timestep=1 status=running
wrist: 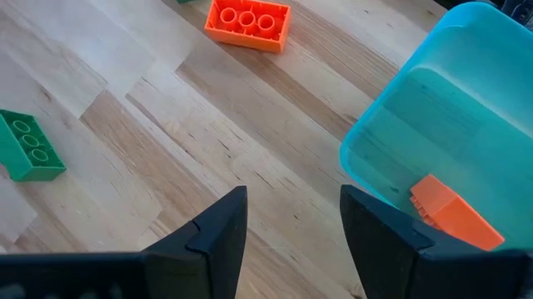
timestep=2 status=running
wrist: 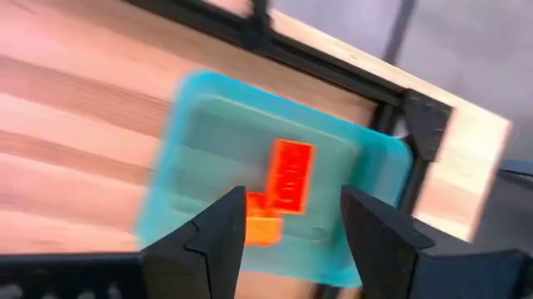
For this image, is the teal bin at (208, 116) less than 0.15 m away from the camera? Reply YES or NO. NO
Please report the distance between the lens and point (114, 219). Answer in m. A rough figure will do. 0.23 m
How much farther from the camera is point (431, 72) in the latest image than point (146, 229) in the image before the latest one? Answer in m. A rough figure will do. 1.03 m
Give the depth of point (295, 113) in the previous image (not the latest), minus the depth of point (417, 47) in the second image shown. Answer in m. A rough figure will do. -0.99 m
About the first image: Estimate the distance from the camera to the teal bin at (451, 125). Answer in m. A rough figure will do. 0.22 m
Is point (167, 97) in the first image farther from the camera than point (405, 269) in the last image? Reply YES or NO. YES
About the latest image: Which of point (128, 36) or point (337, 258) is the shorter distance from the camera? Point (128, 36)
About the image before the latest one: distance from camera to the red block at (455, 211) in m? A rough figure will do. 0.15 m
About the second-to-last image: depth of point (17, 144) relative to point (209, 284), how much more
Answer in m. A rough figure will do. 0.16 m
